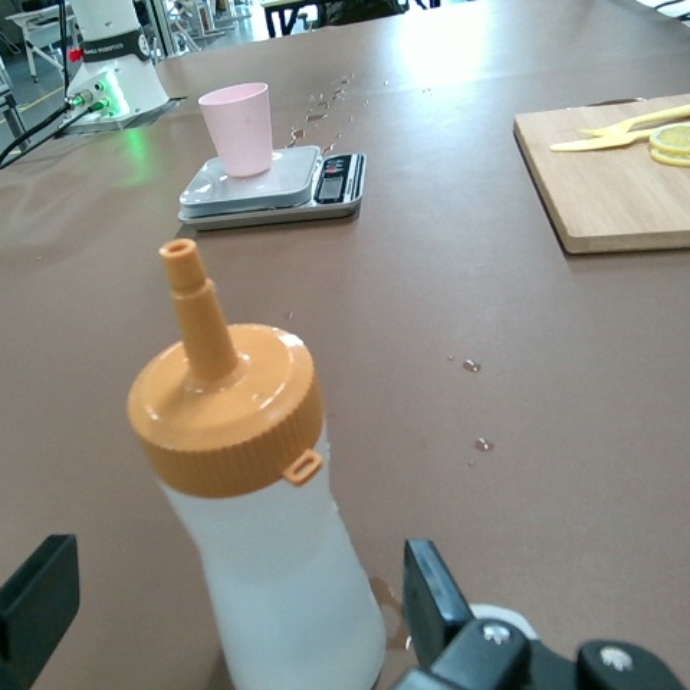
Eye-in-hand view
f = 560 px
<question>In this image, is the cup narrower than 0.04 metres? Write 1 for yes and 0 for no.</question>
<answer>0</answer>
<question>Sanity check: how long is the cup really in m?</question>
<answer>0.097</answer>
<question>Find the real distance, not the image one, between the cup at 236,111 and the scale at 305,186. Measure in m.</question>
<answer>0.103</answer>
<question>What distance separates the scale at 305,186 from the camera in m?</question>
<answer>0.576</answer>
